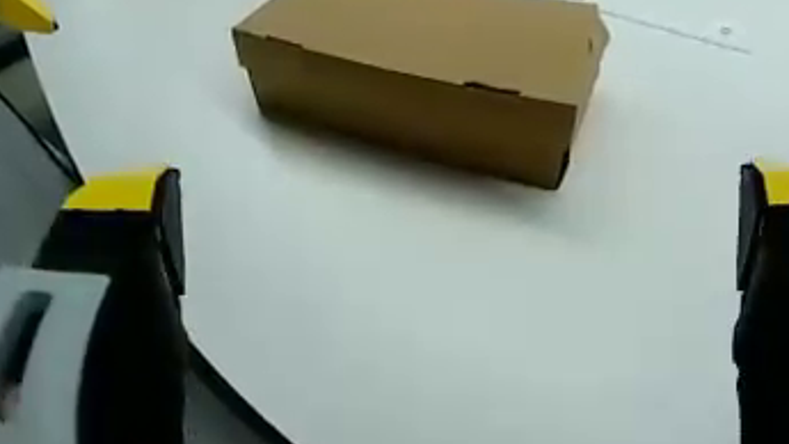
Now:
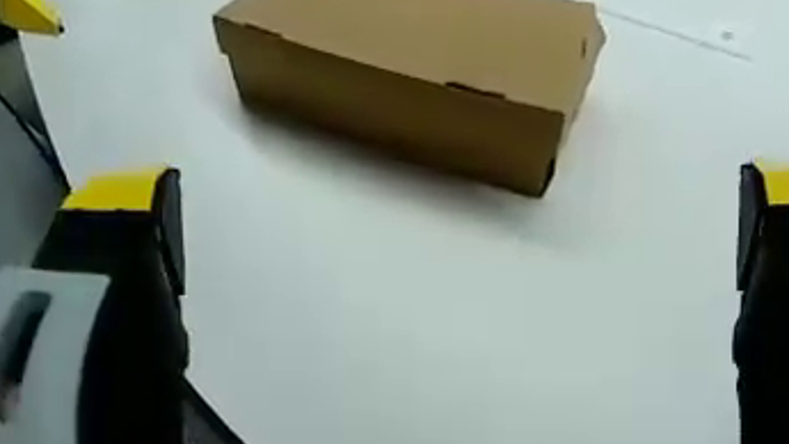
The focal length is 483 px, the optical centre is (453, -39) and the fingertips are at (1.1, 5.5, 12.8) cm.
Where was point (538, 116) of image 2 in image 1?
[553, 110]
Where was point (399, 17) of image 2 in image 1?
[412, 23]
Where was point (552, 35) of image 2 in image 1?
[558, 36]
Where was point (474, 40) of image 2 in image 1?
[484, 43]
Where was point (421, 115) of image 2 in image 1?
[437, 115]
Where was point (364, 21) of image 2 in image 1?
[380, 29]
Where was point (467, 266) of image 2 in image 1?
[487, 257]
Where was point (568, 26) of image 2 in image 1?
[573, 27]
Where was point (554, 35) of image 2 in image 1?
[560, 36]
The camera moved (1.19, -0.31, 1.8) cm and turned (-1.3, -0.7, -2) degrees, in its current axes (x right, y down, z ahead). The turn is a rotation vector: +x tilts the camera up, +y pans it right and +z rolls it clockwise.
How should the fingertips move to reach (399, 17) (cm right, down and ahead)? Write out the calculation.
In image 1: (412, 23)
Lens distortion: small
Corrected for the turn = (412, 23) rotated by (1.3, 0.7, 2) degrees = (416, 10)
Parallax in x = 416 - 399 = 17 px
Pixels from centre = 416 - 453 = -37 px
Depth = (focal length * move right - pixels from centre * move ahead) / parallax = (483 * 1.19 - (-37) * 1.8) / 17 = (574.77 - (-66.6)) / 17 = 641.37 / 17 = 37.7 cm
Right of the camera = (x - centre x) * depth / focal length = (399 - 453) * 37.7 / 483 = -4.2 cm
Down from the camera = (y - centre y) * depth / focal length = (17 - (-39)) * 37.7 / 483 = 4.4 cm
Offset = (right, down, depth) - fingertips = (-4.2, 4.4, 37.7) - (1.1, 5.5, 12.8) = (-5.3, -1.1, 24.9) cm
Between the fingers? no
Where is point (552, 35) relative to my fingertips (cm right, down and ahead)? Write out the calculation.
In image 1: (558, 36)
Lens distortion: small
Corrected for the turn = (558, 36) rotated by (1.3, 0.7, 2) degrees = (561, 29)
Parallax in x = 561 - 552 = 9 px, too small to triangulate
Depth by eye: about 36.7 cm
Right of the camera: about 7.7 cm
Down from the camera: about 5.7 cm
Offset = (right, down, depth) - fingertips = (7.7, 5.7, 36.7) - (1.1, 5.5, 12.8) = (6.6, 0.2, 23.9) cm
Between the fingers? no
